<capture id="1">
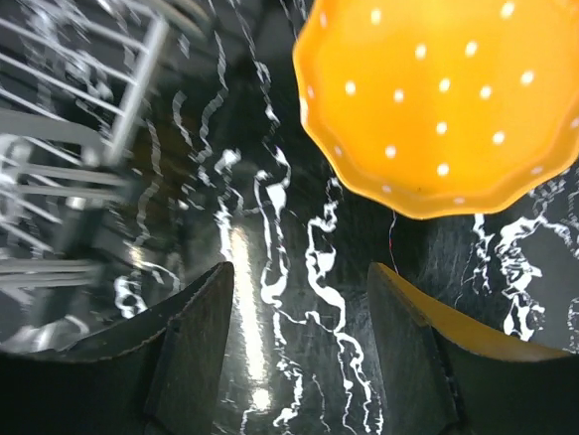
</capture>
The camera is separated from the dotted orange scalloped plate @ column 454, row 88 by 257 mm.
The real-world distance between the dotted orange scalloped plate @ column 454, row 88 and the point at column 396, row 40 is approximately 51 mm.
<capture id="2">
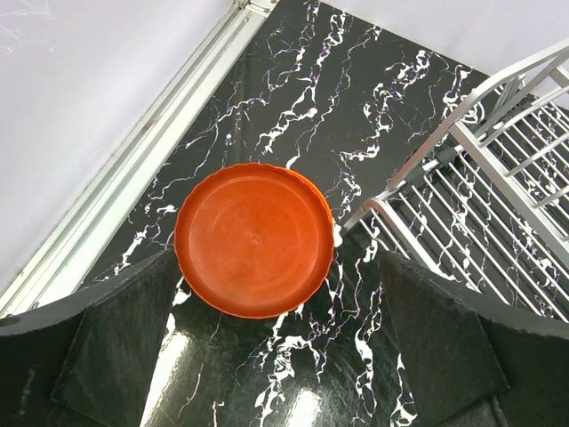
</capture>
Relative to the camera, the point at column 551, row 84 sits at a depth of 578 mm.
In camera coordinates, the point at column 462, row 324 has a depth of 83 mm.
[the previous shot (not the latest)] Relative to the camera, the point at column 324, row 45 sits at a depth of 270 mm.
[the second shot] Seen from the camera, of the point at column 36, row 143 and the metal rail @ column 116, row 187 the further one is the metal rail @ column 116, row 187.
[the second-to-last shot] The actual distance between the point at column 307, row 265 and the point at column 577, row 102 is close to 208 mm.
